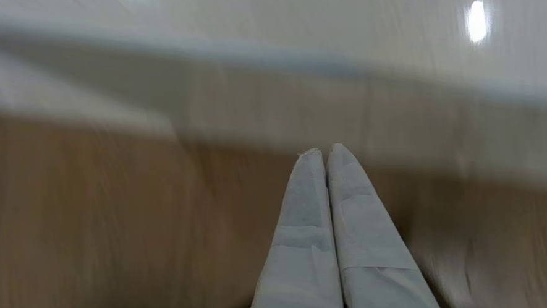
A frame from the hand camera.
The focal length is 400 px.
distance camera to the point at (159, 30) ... 12 in
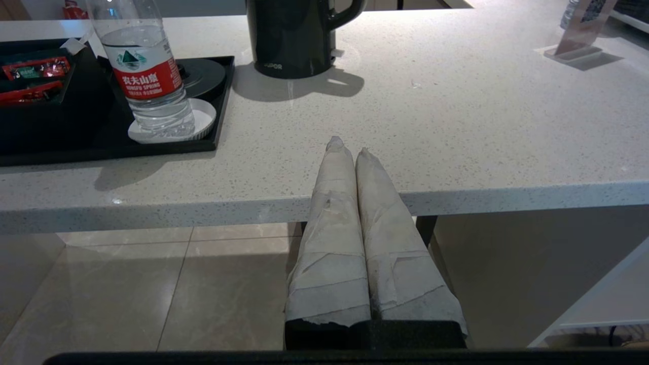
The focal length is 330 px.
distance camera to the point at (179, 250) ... 52 in
